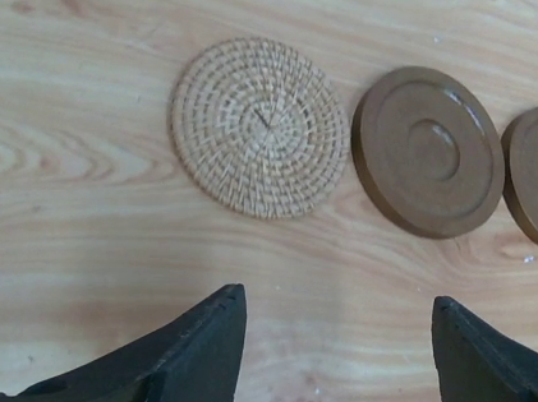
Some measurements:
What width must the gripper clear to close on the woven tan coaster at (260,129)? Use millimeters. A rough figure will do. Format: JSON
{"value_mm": 96}
